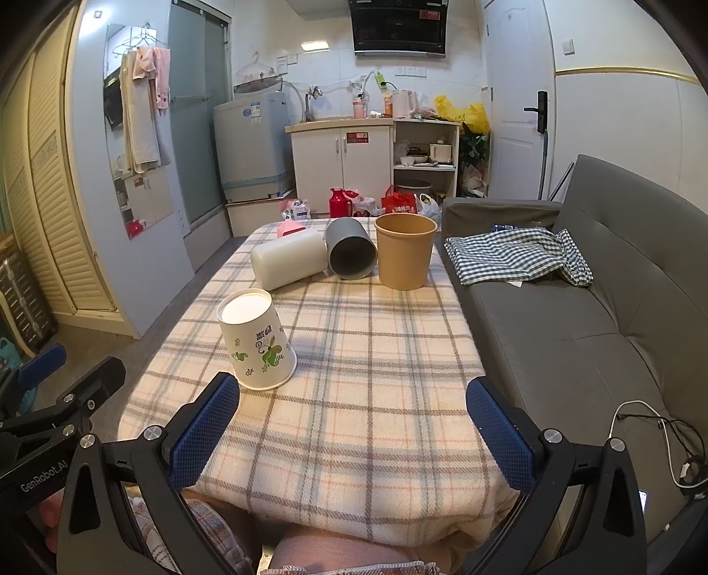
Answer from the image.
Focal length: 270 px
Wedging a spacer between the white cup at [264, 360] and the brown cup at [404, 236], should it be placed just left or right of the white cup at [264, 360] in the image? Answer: right
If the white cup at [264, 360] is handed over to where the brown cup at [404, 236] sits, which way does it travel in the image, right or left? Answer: right
